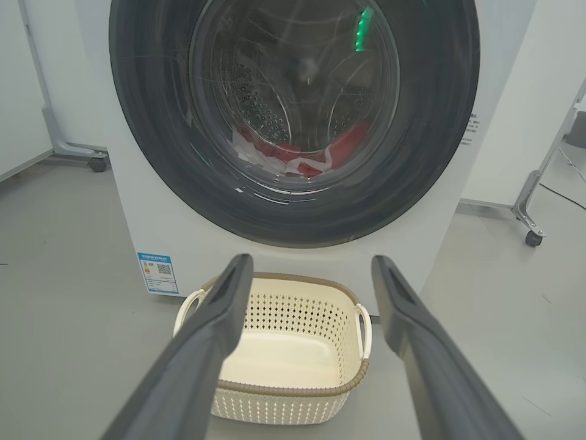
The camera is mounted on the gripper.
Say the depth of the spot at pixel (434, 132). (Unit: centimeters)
39.4
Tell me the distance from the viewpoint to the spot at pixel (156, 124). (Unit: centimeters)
44.4
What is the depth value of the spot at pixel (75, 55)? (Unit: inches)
40.0
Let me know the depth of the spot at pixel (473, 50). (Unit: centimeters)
33.9
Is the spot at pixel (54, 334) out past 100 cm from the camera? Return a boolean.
False
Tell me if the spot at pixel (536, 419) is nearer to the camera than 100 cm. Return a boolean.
True
